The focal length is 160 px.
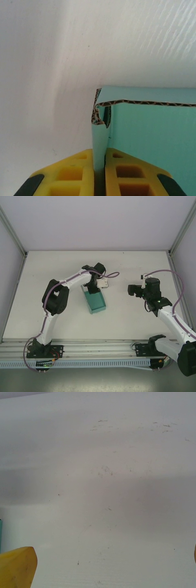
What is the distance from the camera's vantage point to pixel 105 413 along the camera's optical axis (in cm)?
37.4

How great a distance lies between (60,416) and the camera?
405 mm

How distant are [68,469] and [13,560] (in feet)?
0.843

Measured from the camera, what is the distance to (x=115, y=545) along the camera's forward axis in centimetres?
23.9

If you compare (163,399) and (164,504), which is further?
(163,399)

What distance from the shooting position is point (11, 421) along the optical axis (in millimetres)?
440

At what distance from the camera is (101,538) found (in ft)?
0.816

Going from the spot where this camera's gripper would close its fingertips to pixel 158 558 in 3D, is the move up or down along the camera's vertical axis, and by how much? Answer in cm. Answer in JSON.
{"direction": "down", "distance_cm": 6.1}

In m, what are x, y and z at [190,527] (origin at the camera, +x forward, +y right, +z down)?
(0.225, 0.137, 0.055)

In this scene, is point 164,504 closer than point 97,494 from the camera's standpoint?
Yes

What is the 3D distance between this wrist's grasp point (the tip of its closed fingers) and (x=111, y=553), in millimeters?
154

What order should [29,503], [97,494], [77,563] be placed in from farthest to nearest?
[29,503] > [97,494] > [77,563]

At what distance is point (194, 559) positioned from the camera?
8.11 inches

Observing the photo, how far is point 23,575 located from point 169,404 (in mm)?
402

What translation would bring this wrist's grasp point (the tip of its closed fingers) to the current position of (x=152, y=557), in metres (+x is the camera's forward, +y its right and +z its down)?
(0.126, 0.068, 0.060)

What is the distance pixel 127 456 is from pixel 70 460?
0.116 meters

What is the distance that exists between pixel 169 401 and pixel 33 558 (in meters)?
0.398

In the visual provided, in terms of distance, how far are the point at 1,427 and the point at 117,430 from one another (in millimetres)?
314

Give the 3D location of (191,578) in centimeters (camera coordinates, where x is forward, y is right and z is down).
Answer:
(19.8, 12.2, 11.5)

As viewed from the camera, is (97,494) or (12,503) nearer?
(97,494)

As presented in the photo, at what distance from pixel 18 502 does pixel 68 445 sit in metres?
0.154

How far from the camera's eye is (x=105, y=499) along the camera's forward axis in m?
0.277

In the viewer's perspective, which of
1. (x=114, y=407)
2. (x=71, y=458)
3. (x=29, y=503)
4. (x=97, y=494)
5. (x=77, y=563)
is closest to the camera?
(x=77, y=563)

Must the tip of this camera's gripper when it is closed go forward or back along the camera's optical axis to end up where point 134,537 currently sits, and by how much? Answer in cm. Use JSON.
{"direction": "forward", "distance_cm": 14.5}

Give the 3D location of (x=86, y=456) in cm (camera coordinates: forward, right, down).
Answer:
(32.9, -2.3, -6.9)

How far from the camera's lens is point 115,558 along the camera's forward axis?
0.759 feet

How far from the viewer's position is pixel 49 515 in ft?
0.945
